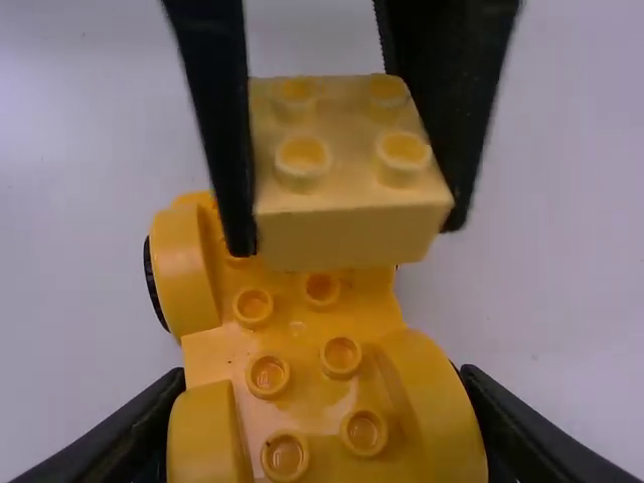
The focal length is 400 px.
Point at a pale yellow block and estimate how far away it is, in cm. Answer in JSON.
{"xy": [342, 192], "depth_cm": 6.3}
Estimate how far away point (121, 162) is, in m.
0.148
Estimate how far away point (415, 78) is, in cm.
7.4
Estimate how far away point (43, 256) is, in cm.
12.5
